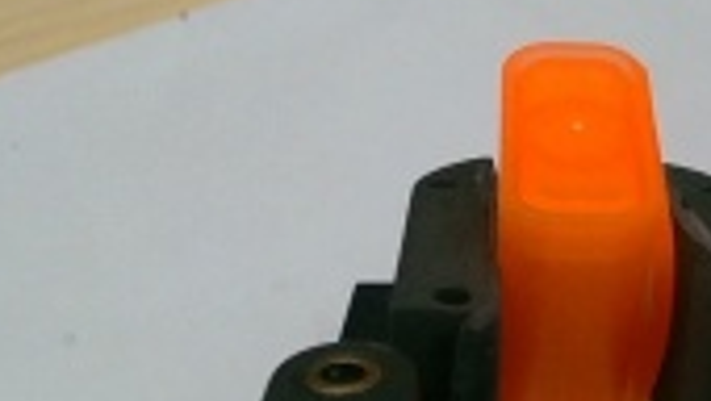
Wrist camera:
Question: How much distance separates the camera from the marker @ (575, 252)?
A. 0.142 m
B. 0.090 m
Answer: B

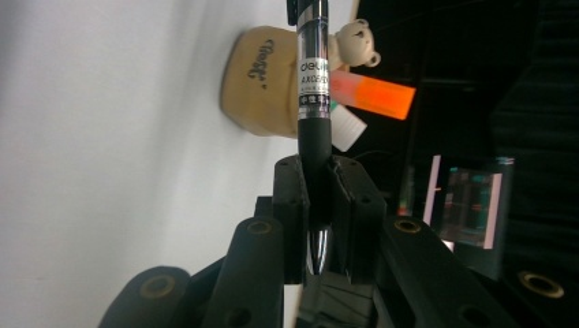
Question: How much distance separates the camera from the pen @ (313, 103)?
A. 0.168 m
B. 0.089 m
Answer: B

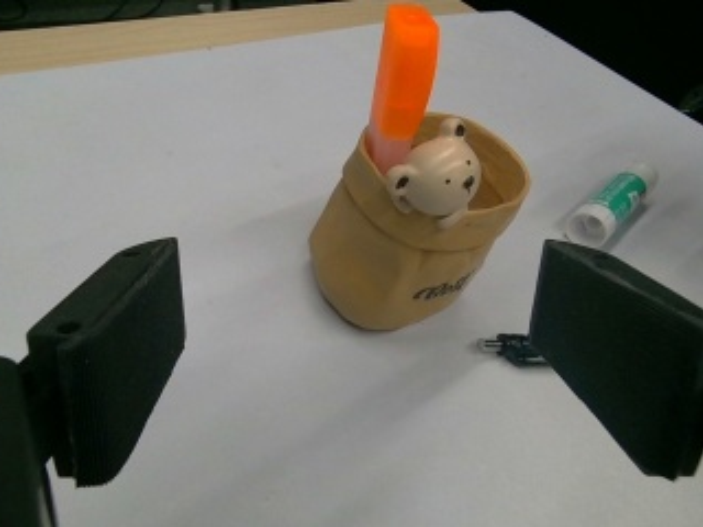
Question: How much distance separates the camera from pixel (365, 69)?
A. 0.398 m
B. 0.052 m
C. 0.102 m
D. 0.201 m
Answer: A

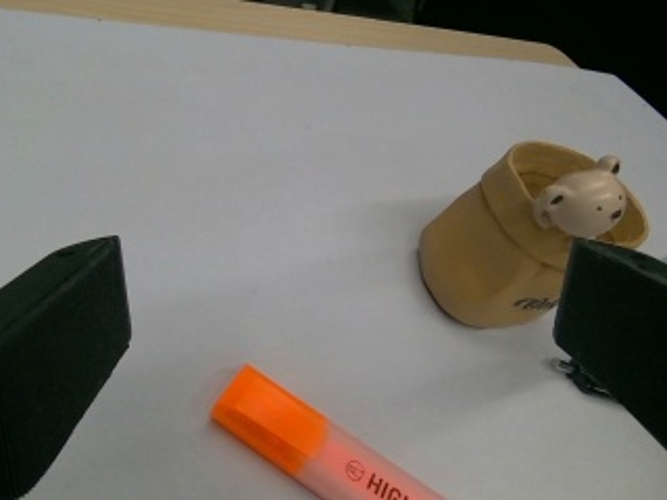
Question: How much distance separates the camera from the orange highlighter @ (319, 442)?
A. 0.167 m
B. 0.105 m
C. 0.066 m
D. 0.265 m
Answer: A

